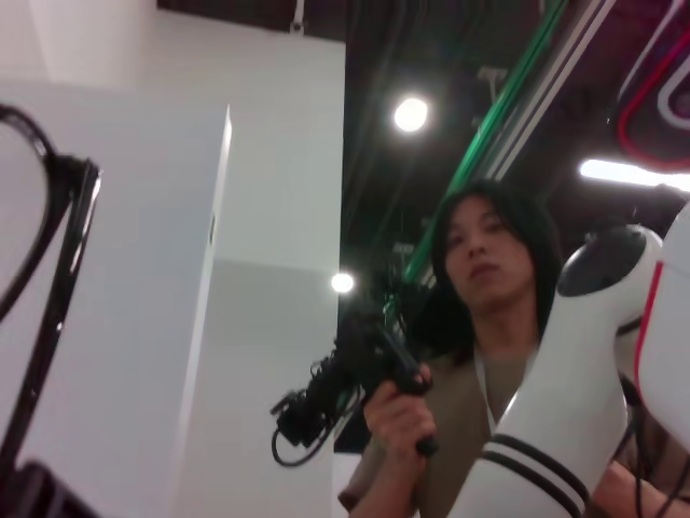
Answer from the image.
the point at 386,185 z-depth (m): 3.86
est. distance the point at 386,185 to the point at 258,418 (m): 2.32
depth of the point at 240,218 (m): 2.08
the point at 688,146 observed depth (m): 2.99
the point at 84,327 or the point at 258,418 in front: point at 84,327
